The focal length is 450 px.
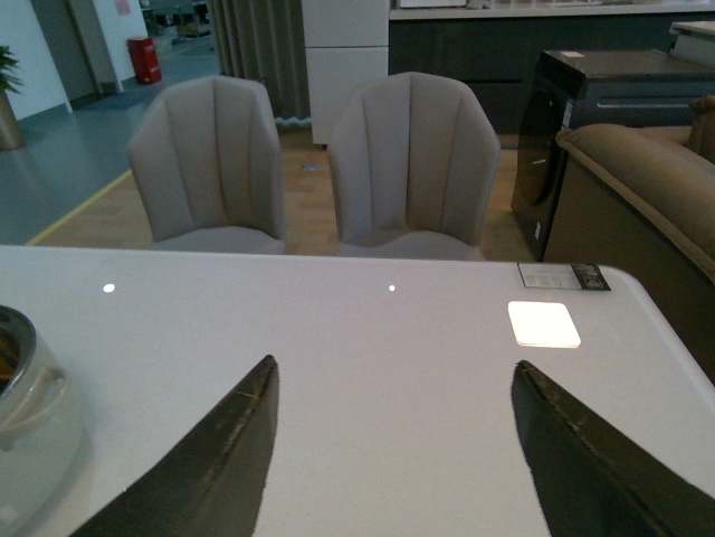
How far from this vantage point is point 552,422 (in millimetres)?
82

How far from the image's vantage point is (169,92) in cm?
117.2

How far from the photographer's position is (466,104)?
109.1 centimetres

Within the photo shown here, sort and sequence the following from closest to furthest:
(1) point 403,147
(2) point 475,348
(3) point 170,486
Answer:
(3) point 170,486 → (2) point 475,348 → (1) point 403,147

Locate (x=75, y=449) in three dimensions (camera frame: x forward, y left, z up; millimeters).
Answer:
(441, 283, -176)

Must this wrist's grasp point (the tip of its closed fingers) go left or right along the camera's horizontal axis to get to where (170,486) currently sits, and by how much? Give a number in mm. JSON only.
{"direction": "left", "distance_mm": 35}

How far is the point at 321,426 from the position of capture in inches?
20.14

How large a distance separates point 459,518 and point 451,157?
0.906 metres

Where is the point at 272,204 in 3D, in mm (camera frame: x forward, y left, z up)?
(1264, 243, 198)

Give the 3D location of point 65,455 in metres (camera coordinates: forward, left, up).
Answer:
(0.423, 0.280, -0.175)

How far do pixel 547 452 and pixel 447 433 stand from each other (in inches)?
17.64

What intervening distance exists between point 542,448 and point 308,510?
1.325 ft

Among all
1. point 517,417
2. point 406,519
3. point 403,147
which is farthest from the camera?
point 403,147

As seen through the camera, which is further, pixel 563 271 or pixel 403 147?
pixel 403 147

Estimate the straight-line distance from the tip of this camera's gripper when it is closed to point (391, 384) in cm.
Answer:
48.3

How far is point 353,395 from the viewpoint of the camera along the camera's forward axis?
1.809 ft

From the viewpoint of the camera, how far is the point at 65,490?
1.438 ft

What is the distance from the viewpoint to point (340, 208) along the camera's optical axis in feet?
3.984

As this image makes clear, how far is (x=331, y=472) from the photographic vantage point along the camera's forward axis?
46.2cm

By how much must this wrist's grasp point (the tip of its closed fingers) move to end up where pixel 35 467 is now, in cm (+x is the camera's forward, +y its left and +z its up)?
(28.7, 29.1, -14.7)

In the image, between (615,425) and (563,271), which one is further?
(563,271)

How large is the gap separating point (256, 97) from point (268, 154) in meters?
0.146

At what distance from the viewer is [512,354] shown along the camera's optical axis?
612 millimetres

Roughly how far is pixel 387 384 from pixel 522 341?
8.37 inches

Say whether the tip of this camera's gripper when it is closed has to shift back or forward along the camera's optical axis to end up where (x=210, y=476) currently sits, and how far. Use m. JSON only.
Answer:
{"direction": "back", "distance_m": 0.032}

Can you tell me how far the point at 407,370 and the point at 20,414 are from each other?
1.345 ft

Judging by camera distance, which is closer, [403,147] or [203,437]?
[203,437]
